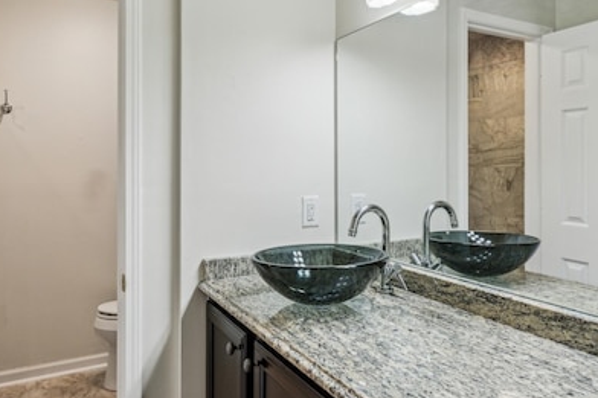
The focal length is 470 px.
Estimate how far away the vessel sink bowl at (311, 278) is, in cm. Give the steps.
Edges: (251, 261), (386, 261)
Real size: about 38.0 cm
Size in pixels = 386 - 251 = 135 px
Distance = focal length * real size / size in pixels = 470 * 38.0 / 135 = 132.3 cm
